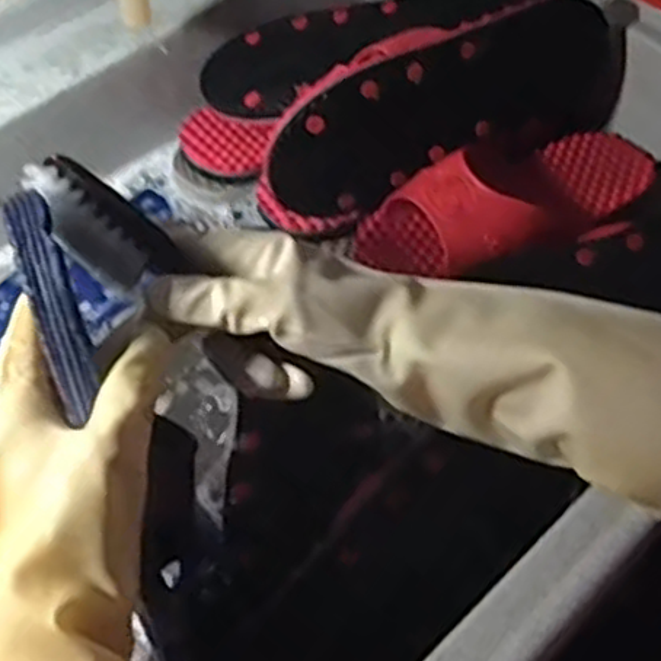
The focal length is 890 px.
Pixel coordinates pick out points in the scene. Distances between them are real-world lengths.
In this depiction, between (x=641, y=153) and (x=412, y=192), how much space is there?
0.204 metres

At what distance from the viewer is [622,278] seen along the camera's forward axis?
1.901 feet

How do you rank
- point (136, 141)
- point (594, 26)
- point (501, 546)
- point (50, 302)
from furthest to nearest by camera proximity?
point (136, 141), point (594, 26), point (501, 546), point (50, 302)

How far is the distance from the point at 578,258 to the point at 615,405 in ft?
0.660

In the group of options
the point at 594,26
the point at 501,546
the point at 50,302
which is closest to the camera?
the point at 50,302

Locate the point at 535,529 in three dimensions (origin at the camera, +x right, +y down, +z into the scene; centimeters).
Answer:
(11.7, 11.2, 51.3)

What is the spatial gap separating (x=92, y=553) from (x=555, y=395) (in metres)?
0.209

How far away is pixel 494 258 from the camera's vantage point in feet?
1.877

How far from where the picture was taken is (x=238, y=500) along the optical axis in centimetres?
55.2

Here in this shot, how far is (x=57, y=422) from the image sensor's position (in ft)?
1.311

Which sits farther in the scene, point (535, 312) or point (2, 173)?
point (2, 173)

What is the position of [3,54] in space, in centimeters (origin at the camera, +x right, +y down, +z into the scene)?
(-23.4, -19.9, 64.9)

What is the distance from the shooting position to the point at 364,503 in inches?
20.09

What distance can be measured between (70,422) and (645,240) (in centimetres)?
38.7

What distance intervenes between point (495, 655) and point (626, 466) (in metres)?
0.103

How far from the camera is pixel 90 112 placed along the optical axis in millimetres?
660

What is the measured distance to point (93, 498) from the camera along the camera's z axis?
0.376 meters

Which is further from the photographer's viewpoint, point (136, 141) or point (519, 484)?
point (136, 141)

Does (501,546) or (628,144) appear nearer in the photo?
(501,546)

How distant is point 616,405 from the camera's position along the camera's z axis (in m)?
0.398

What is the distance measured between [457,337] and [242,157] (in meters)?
0.302

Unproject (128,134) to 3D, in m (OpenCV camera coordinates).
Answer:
(-0.157, -0.153, 0.702)

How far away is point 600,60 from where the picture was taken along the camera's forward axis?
64.1 centimetres
